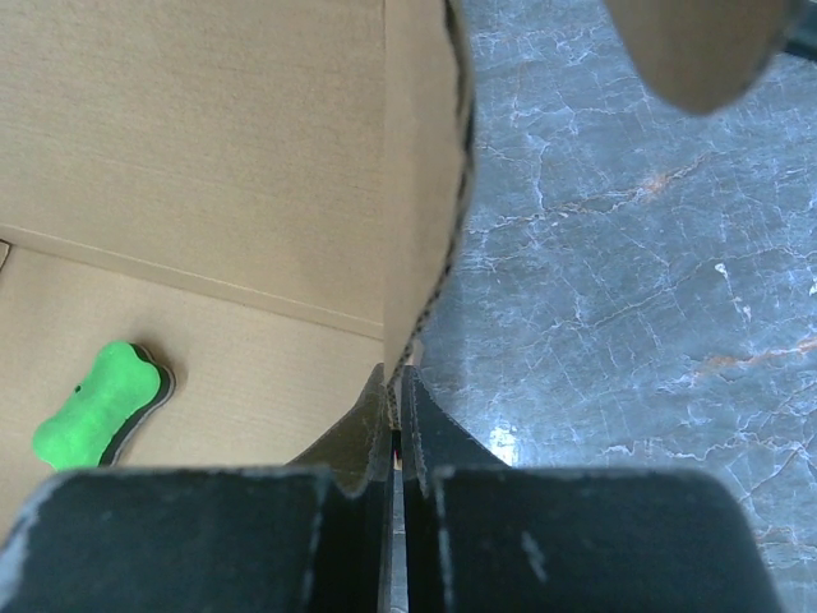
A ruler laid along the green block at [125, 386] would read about 7.0 cm.
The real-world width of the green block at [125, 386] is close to 3.8 cm.
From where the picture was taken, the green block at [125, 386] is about 25.2 cm away.
